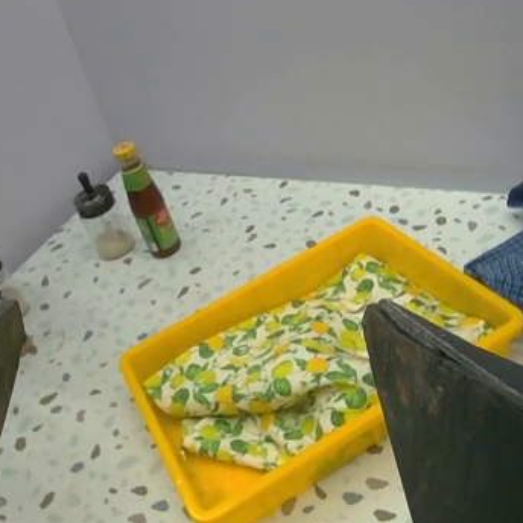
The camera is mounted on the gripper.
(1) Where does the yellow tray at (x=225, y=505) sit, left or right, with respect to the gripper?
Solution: right
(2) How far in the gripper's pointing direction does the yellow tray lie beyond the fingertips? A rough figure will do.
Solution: 7 centimetres
